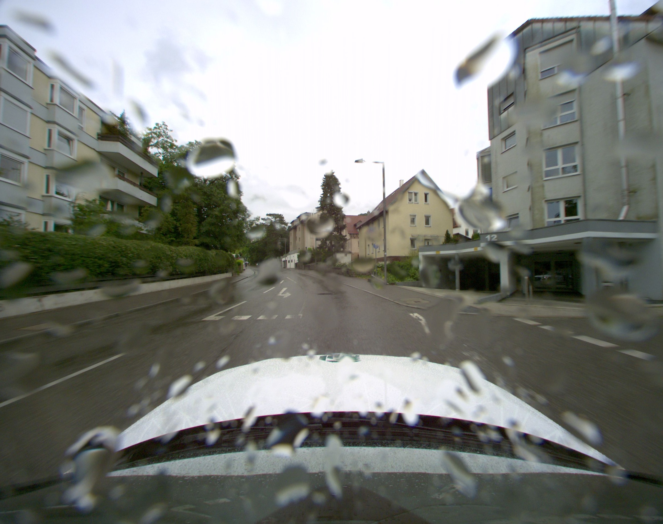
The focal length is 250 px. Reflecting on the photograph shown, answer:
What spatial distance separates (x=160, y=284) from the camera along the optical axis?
1314cm

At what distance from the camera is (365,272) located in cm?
2433

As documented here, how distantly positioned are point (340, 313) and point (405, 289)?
22.1 ft

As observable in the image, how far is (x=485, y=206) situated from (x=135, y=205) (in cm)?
2966

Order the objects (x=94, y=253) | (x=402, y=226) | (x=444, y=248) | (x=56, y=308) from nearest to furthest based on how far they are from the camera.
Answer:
1. (x=56, y=308)
2. (x=94, y=253)
3. (x=444, y=248)
4. (x=402, y=226)

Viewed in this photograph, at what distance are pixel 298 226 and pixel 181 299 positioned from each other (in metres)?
59.0

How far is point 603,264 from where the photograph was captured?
11610mm

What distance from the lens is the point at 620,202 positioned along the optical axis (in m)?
11.0

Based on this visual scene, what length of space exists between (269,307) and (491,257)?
19.6 meters

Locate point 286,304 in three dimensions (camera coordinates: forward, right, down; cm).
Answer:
(965, -192, 167)

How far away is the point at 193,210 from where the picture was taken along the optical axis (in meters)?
20.6

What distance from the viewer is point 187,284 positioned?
53.4 feet

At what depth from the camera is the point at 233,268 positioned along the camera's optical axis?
2666cm

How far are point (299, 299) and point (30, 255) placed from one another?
26.4 feet

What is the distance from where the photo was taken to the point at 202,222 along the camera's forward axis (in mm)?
26727

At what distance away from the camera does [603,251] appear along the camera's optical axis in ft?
38.1

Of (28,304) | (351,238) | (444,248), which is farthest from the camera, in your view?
(351,238)

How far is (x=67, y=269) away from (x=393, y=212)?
27626mm

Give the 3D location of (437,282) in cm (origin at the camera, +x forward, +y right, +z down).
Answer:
(2076, 845, 177)

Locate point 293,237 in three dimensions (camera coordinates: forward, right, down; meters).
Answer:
(75.37, -13.10, -6.87)

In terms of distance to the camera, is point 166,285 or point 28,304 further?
point 166,285

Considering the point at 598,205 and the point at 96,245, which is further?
the point at 598,205

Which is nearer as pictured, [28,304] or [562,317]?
[562,317]
